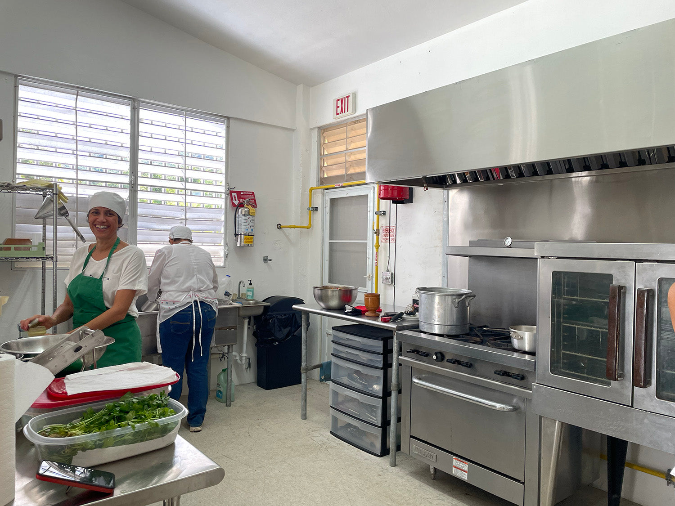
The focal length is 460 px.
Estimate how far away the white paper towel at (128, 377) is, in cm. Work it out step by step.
Opposite edges: (65, 386), (176, 372)
Physical span across the view ≈ 33.0 cm
Span in the image = √((176 - 65)² + (386 - 372)²) = 112 px
Depth = focal length · physical span / span in the image = 460 · 33.0 / 112 = 135.5 cm
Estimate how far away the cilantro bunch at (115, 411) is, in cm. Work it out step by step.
Opposite edges: (39, 430), (176, 413)
Physical span across the view ≈ 35.3 cm
Span in the image = √((176 - 39)² + (430 - 413)²) = 138 px
Depth = focal length · physical span / span in the image = 460 · 35.3 / 138 = 117.7 cm
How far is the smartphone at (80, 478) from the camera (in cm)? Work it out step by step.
Opposite edges: (37, 469), (114, 483)
Physical span across the view ≈ 16.9 cm
Span in the image = √((114 - 37)² + (483 - 469)²) = 78 px
Depth = focal length · physical span / span in the image = 460 · 16.9 / 78 = 99.7 cm
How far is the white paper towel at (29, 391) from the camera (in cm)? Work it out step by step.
Opposite edges: (20, 360), (16, 421)
Physical span across the view ≈ 13.9 cm
Span in the image = √((20 - 16)² + (421 - 360)²) = 61 px
Depth = focal length · physical span / span in the image = 460 · 13.9 / 61 = 104.8 cm
